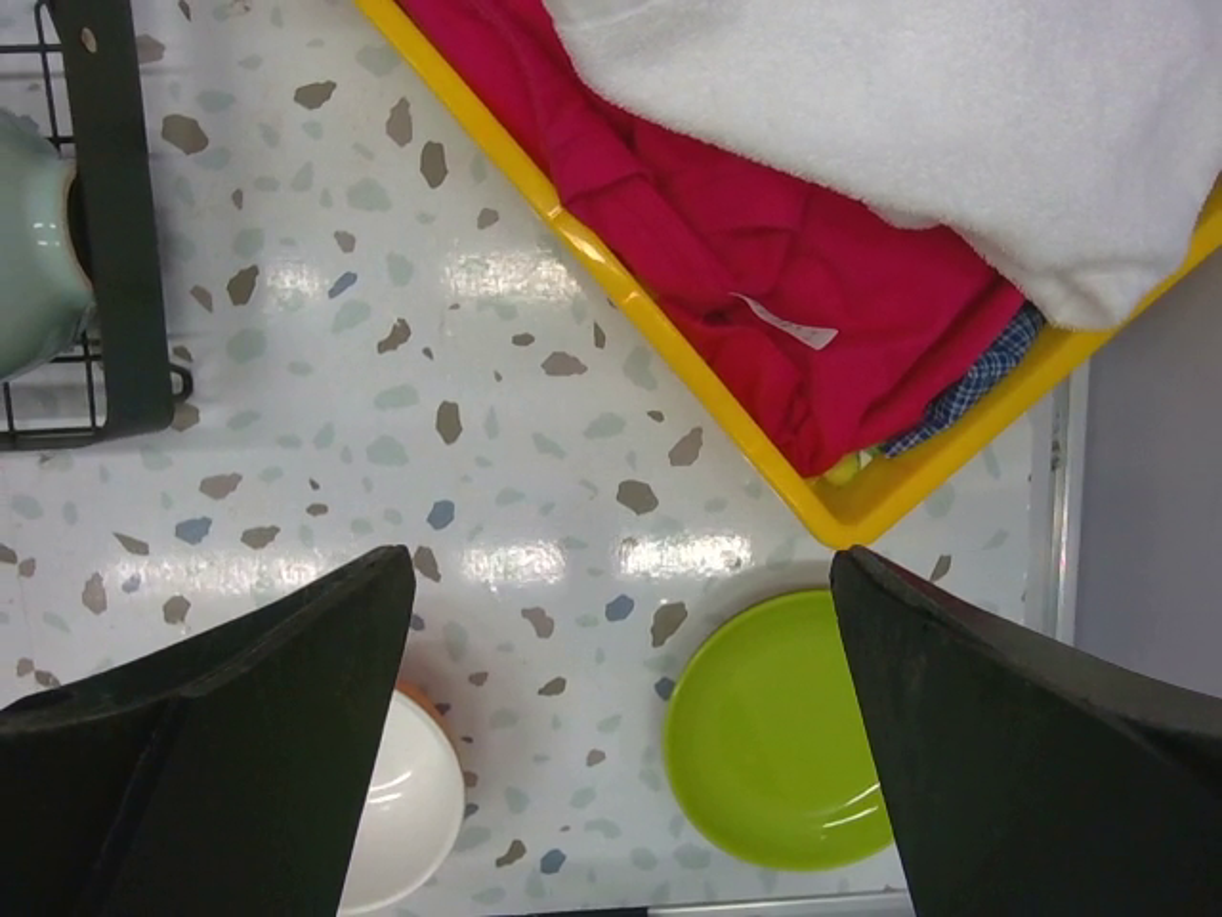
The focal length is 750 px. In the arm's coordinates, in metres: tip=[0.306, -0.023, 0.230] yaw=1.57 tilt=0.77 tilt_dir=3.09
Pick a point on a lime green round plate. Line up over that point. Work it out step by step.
Lime green round plate: at (770, 765)
Spot straight below the gripper: (603, 459)
Error right in the picture ≈ 0.085 m
Error up in the picture ≈ -0.157 m
Picture right, in the arm's axes = (cos(yaw), sin(yaw)) = (cos(1.57), sin(1.57)) = (0.001, 1.000)
Picture up, in the arm's axes = (-sin(yaw), cos(yaw)) = (-1.000, 0.001)
Move = error right × picture right + error up × picture up = 0.085 × (0.001, 1.000) + (-0.157) × (-1.000, 0.001) = (0.157, 0.085) m
Target = tip + move = (0.306, -0.023) + (0.157, 0.085) = (0.463, 0.062) m
Distance to move = √(0.157² + 0.085²) = 0.179 m
Lined up to begin with (within 0.02 m)? 0.179 ≥ 0.02, so no
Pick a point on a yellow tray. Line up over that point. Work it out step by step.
Yellow tray: at (850, 514)
Spot straight below the gripper: (603, 459)
Error right in the picture ≈ 0.105 m
Error up in the picture ≈ -0.019 m
Picture right, in the arm's axes = (cos(yaw), sin(yaw)) = (cos(1.57), sin(1.57)) = (0.001, 1.000)
Picture up, in the arm's axes = (-sin(yaw), cos(yaw)) = (-1.000, 0.001)
Move = error right × picture right + error up × picture up = 0.105 × (0.001, 1.000) + (-0.019) × (-1.000, 0.001) = (0.019, 0.105) m
Target = tip + move = (0.306, -0.023) + (0.019, 0.105) = (0.325, 0.082) m
Distance to move = √(0.019² + 0.105²) = 0.107 m
Lined up to begin with (within 0.02 m)? 0.107 ≥ 0.02, so no
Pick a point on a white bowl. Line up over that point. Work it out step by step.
White bowl: at (413, 803)
Spot straight below the gripper: (603, 459)
Error right in the picture ≈ -0.099 m
Error up in the picture ≈ -0.176 m
Picture right, in the arm's axes = (cos(yaw), sin(yaw)) = (cos(1.57), sin(1.57)) = (0.001, 1.000)
Picture up, in the arm's axes = (-sin(yaw), cos(yaw)) = (-1.000, 0.001)
Move = error right × picture right + error up × picture up = -0.099 × (0.001, 1.000) + (-0.176) × (-1.000, 0.001) = (0.176, -0.099) m
Target = tip + move = (0.306, -0.023) + (0.176, -0.099) = (0.482, -0.122) m
Distance to move = √(0.176² + (-0.099)²) = 0.202 m
Lined up to begin with (within 0.02 m)? 0.202 ≥ 0.02, so no
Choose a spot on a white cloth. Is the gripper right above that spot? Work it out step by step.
White cloth: at (1051, 128)
Spot straight below the gripper: (603, 459)
Error right in the picture ≈ 0.153 m
Error up in the picture ≈ 0.123 m
Picture right, in the arm's axes = (cos(yaw), sin(yaw)) = (cos(1.57), sin(1.57)) = (0.001, 1.000)
Picture up, in the arm's axes = (-sin(yaw), cos(yaw)) = (-1.000, 0.001)
Move = error right × picture right + error up × picture up = 0.153 × (0.001, 1.000) + 0.123 × (-1.000, 0.001) = (-0.123, 0.153) m
Target = tip + move = (0.306, -0.023) + (-0.123, 0.153) = (0.183, 0.130) m
Distance to move = √((-0.123)² + 0.153²) = 0.196 m
Lined up (within 0.02 m)? 0.196 ≥ 0.02, so no
